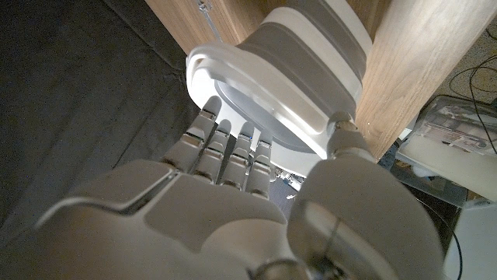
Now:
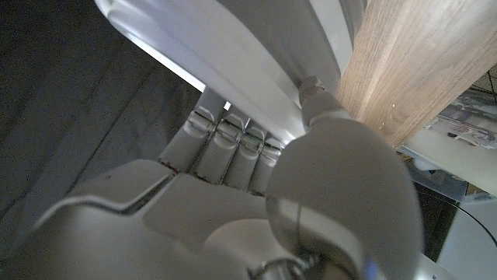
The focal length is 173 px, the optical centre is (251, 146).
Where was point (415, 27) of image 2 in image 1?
[370, 70]
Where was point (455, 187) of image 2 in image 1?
[455, 193]
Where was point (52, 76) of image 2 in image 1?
[86, 104]
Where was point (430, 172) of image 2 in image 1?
[430, 178]
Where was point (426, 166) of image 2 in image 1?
[425, 173]
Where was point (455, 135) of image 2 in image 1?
[448, 143]
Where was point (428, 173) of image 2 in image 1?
[427, 180]
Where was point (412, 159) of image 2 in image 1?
[410, 166]
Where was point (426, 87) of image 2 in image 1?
[389, 111]
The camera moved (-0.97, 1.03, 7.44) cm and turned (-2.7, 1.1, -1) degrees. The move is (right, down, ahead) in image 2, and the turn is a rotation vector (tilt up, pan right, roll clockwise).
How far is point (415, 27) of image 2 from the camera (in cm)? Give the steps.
Same point in image 1: (370, 70)
Lens distortion: small, but non-square pixels can throw off triangulation
Estimated depth: about 22.9 cm
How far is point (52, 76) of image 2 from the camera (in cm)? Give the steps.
Same point in image 1: (86, 104)
Lens distortion: small, but non-square pixels can throw off triangulation
Estimated depth: about 42.6 cm
